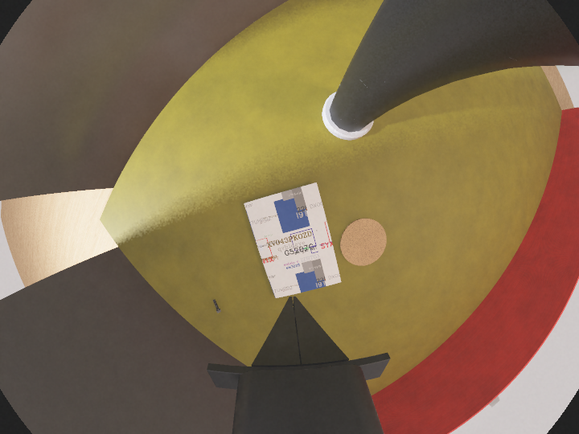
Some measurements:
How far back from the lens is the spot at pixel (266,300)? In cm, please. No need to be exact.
39 centimetres, roughly.
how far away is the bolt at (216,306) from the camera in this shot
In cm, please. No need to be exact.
About 39 centimetres.
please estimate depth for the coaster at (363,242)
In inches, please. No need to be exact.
Roughly 14 inches from the viewpoint.
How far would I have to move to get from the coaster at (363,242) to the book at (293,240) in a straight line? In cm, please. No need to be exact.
It's about 13 centimetres.
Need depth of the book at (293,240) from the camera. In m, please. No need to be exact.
About 0.35 metres from the camera.
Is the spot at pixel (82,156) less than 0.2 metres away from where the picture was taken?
no
